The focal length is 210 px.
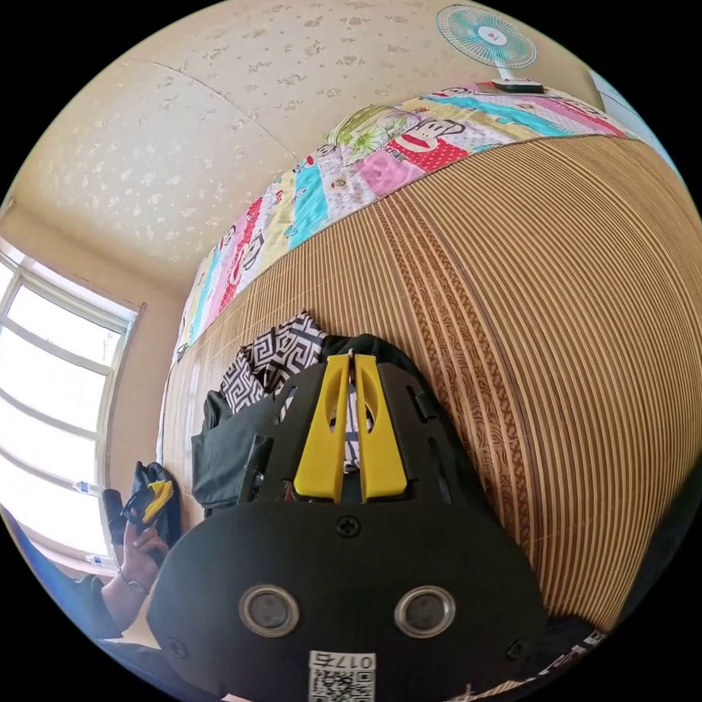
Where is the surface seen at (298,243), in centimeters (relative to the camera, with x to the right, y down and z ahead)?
(-9.1, -19.2, 34.6)

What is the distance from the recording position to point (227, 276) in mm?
547

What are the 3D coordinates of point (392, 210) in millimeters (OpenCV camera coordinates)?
(55, -185, 245)

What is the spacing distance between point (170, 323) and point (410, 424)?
1.558 m

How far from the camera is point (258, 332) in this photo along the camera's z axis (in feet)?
1.022

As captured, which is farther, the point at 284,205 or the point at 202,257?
the point at 202,257

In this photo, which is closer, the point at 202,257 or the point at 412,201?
the point at 412,201

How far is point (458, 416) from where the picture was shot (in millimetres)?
135

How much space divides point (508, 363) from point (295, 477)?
0.148m

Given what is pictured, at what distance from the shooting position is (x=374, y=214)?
0.261 metres

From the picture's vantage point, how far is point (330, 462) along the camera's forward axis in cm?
6.4

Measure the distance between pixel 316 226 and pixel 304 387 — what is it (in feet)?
1.114

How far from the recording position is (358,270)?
0.779 feet

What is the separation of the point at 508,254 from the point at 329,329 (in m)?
0.190

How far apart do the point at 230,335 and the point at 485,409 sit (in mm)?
418

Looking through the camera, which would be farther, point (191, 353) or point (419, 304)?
point (191, 353)

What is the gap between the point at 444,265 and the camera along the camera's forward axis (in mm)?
179

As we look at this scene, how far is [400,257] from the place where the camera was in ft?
0.692

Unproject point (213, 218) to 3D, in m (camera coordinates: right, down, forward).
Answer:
(-0.648, -0.647, 0.780)

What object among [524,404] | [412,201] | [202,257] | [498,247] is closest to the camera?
[524,404]

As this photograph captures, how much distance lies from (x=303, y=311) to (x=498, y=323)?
0.670 ft

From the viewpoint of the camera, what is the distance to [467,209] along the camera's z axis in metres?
0.183

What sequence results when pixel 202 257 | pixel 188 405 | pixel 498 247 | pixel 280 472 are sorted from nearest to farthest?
1. pixel 280 472
2. pixel 498 247
3. pixel 188 405
4. pixel 202 257
